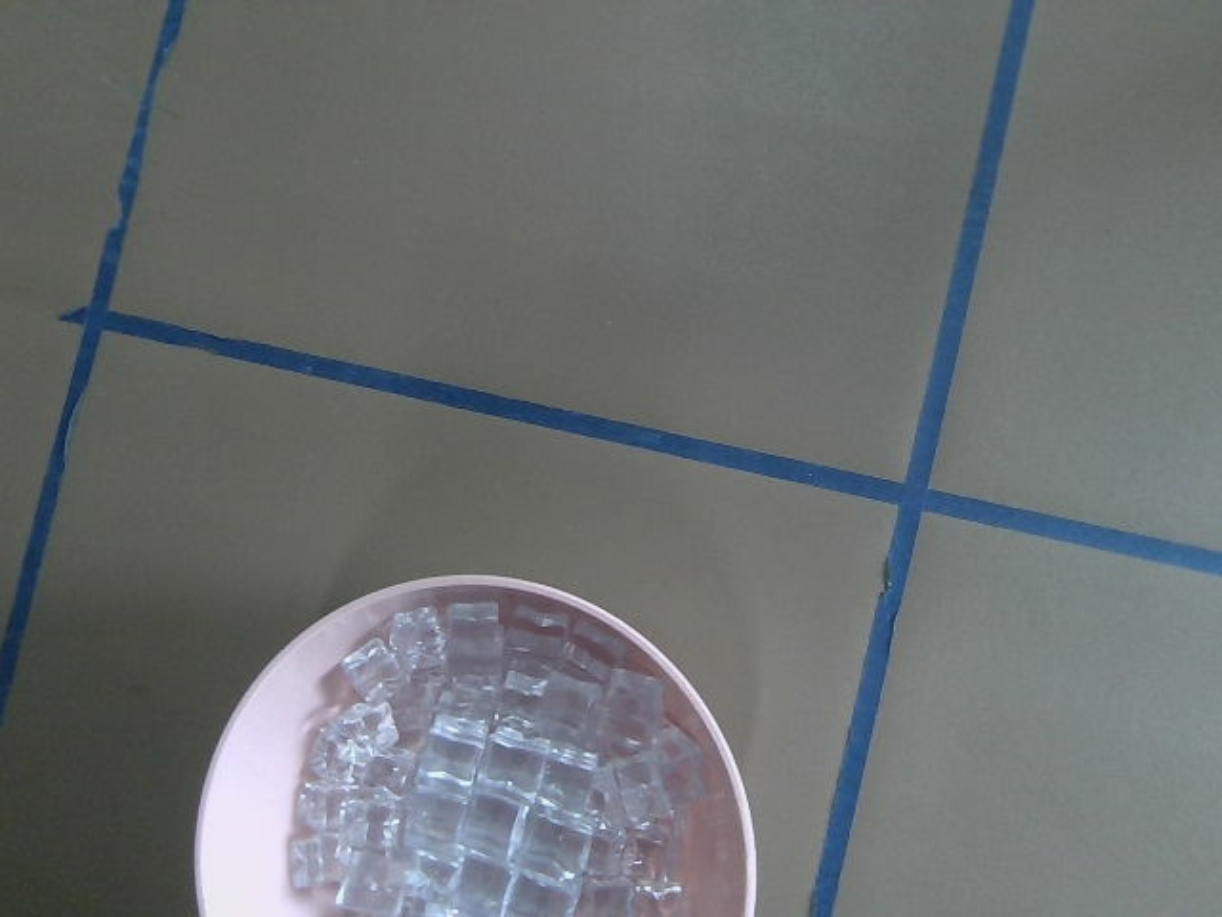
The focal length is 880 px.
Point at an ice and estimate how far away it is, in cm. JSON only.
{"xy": [493, 822], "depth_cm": 35.1}
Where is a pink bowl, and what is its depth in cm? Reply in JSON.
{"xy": [243, 830], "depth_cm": 34.3}
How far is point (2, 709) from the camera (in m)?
0.433
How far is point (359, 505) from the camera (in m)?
0.422
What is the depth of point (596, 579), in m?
0.410
